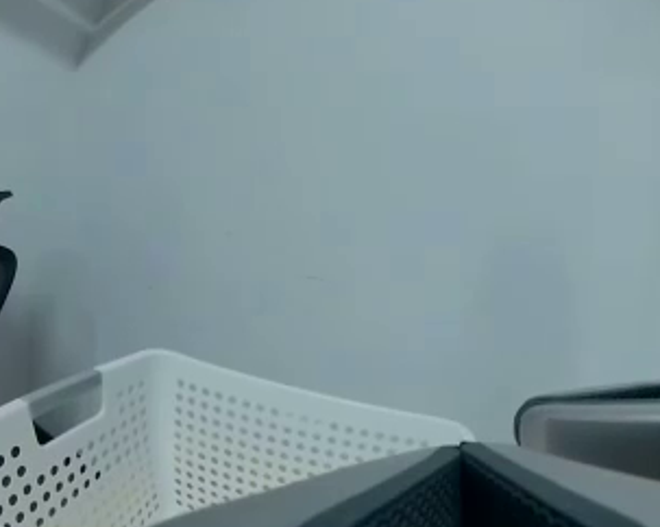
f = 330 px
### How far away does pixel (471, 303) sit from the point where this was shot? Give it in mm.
It's 759 mm away.

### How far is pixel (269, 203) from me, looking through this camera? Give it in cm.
Around 91.5 cm.

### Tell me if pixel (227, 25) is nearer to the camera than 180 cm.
Yes.

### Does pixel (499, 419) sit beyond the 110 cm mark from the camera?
No.

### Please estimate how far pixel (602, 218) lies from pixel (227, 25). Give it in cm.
Estimated: 127.9 cm.

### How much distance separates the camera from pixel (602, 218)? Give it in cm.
Estimated at 65.9 cm.

